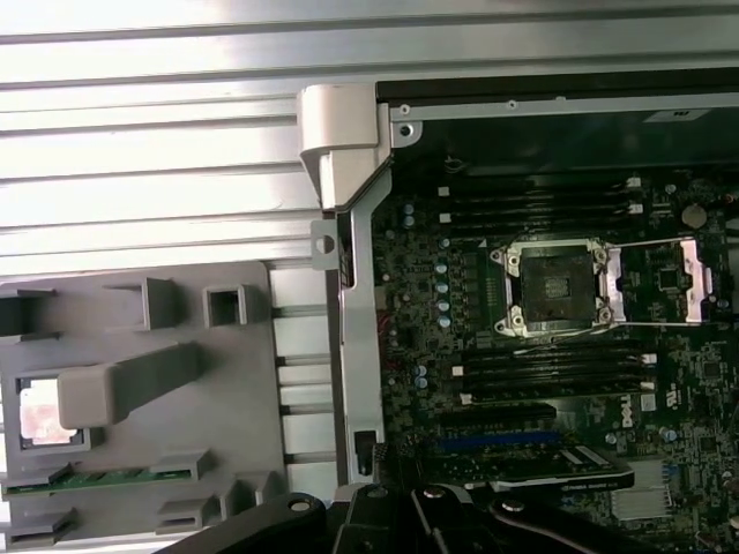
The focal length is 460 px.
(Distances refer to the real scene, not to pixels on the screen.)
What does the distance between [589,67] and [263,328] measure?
346 mm

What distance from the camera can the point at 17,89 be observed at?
37.5cm

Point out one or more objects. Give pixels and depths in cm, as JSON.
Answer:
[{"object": "cpu", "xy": [45, 411], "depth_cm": 34.6}, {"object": "case wall", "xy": [357, 346], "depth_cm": 20.4}, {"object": "socket", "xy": [557, 290], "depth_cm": 35.7}]

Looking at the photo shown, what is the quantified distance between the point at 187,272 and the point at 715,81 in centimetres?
35.7

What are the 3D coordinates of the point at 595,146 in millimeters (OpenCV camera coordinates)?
(145, -88, 291)

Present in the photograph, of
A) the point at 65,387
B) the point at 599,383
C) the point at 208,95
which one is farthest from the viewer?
the point at 208,95

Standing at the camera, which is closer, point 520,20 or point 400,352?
point 400,352

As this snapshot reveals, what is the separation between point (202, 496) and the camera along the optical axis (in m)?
0.361

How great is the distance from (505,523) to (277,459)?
11.73 inches

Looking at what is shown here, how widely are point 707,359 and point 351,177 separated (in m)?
0.335

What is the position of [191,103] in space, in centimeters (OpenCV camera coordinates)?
(-14.6, -14.9, 37.6)

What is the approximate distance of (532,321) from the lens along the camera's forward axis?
0.356 meters

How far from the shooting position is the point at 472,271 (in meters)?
0.352

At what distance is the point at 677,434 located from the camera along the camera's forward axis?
1.176 ft

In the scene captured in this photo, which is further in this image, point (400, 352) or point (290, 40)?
point (290, 40)

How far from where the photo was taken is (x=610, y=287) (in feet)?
1.157

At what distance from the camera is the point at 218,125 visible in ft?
1.233

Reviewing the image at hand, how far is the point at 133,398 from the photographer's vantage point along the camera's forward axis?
0.835ft
